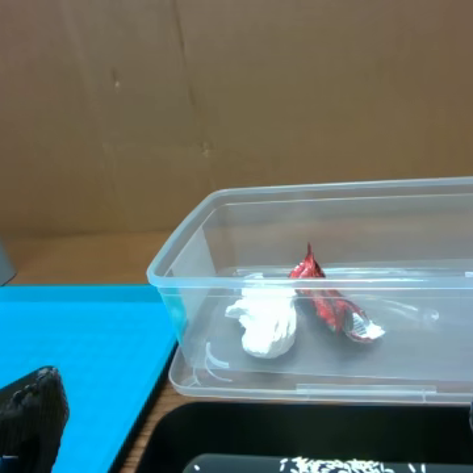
How far past the fingertips, in the pointing direction, is the black tray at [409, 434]? In centimeters, please. Format: JSON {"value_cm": 11.7}
If I want the fingers aimed exactly at the black tray, how do I shift them without going forward? In centimeters, please. Format: JSON Count right and up as positive. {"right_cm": 8.8, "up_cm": -15.1}
